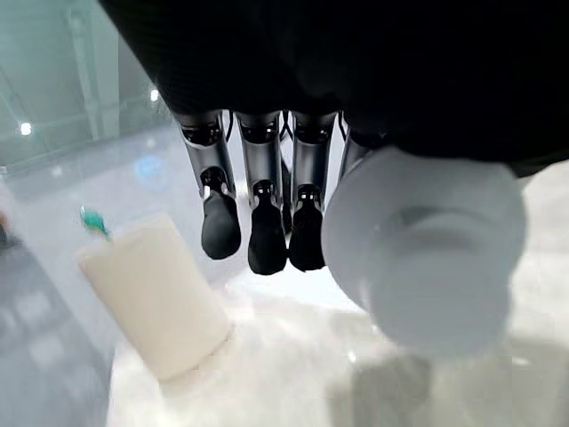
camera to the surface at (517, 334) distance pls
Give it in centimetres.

~12.7 cm

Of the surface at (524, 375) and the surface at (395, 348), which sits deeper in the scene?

the surface at (395, 348)

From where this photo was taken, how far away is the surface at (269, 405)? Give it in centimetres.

~16.4 cm

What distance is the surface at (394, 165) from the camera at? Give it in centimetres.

~6.3 cm

